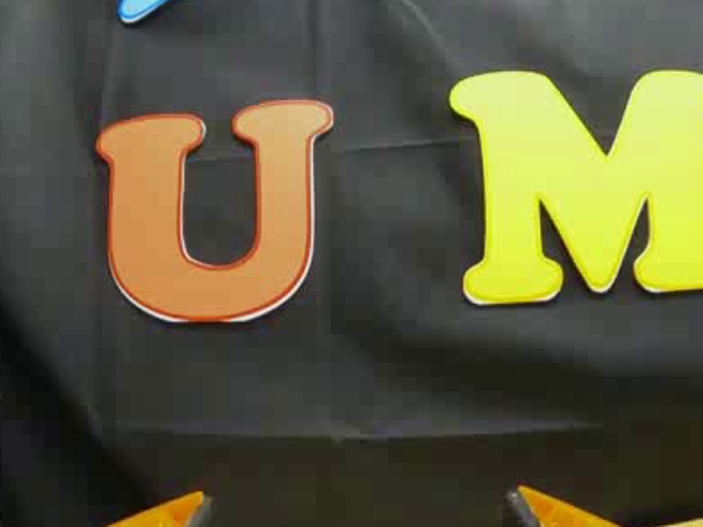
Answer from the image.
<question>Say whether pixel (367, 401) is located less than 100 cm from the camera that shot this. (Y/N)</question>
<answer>Y</answer>
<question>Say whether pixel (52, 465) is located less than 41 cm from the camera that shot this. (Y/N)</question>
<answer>N</answer>
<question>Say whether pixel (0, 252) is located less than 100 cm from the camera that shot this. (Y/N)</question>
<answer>Y</answer>
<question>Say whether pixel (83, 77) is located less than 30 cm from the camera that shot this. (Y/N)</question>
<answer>N</answer>
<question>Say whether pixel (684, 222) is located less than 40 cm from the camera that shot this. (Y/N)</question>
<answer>N</answer>
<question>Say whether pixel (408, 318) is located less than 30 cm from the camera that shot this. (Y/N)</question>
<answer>N</answer>
